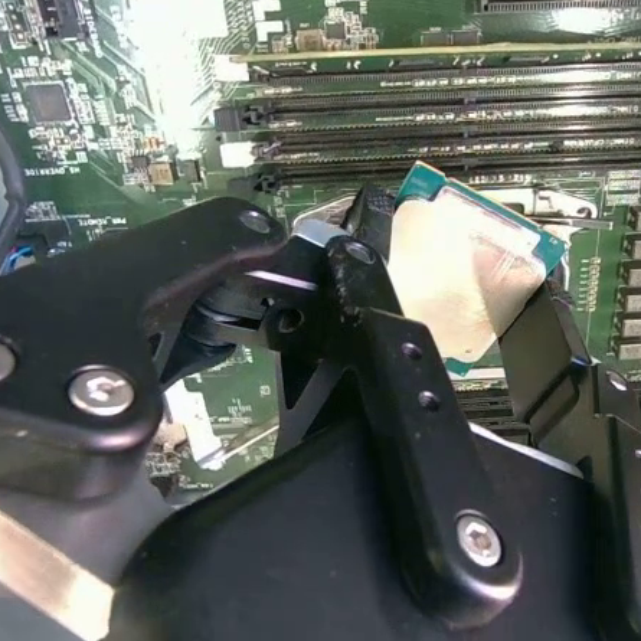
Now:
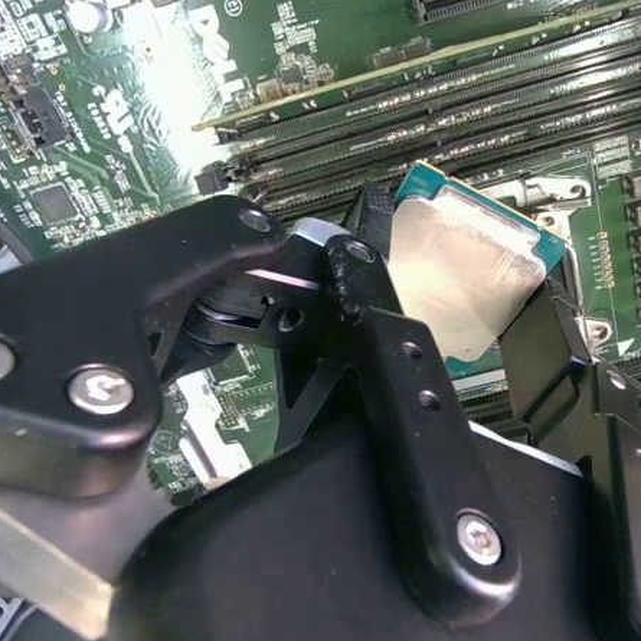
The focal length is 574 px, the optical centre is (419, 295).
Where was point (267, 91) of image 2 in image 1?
[306, 40]
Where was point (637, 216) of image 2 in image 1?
[633, 249]
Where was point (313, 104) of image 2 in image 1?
[356, 65]
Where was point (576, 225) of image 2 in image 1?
[575, 245]
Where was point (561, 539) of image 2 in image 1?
on the gripper
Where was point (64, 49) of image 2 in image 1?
out of view
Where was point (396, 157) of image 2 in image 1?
[419, 139]
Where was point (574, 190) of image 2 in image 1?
[580, 211]
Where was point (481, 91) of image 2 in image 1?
[519, 94]
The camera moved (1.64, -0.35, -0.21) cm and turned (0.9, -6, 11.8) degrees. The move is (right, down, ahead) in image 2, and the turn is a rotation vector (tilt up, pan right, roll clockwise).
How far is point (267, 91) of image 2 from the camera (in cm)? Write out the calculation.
In image 1: (306, 40)
Lens distortion: small
With the camera's turn undone = (306, 40) rotated by (-0.9, 6, -11.8) degrees = (320, 77)
Shift in x = 320 - 267 = 53 px
Pixels from centre = 320 - 419 = -99 px
Depth = (focal length × move right - pixels from centre × move ahead) / shift = (574 × 1.64 - (-99) × (-0.21)) / 53 = (941.36 - 20.79) / 53 = 920.57 / 53 = 17.4 cm
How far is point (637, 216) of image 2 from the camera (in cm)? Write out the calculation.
In image 1: (633, 249)
Lens distortion: small
With the camera's turn undone = (633, 249) rotated by (-0.9, 6, -11.8) degrees = (690, 205)
Shift in x = 690 - 637 = 53 px
Pixels from centre = 690 - 419 = 271 px
Depth = (focal length × move right - pixels from centre × move ahead) / shift = (574 × 1.64 - 271 × (-0.21)) / 53 = (941.36 - (-56.91)) / 53 = 998.27 / 53 = 18.8 cm
